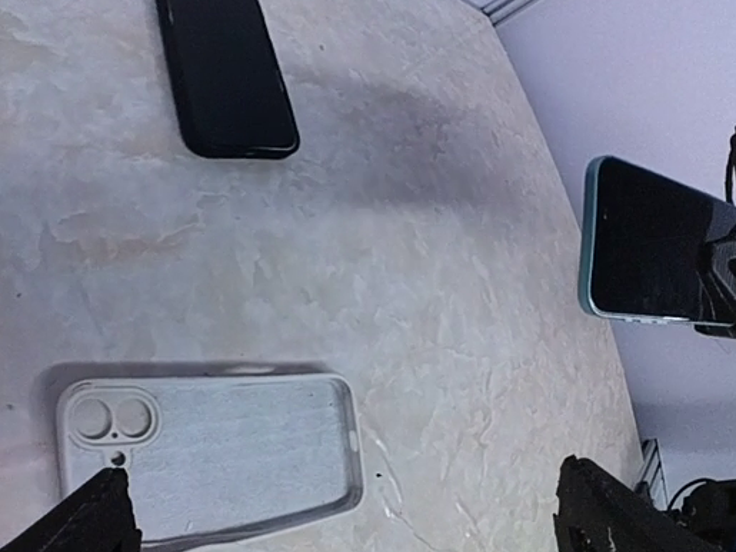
[request] Please say distance from gripper finger tip until the teal phone. I need it in centimeters. Digits only.
[reply] 18.7
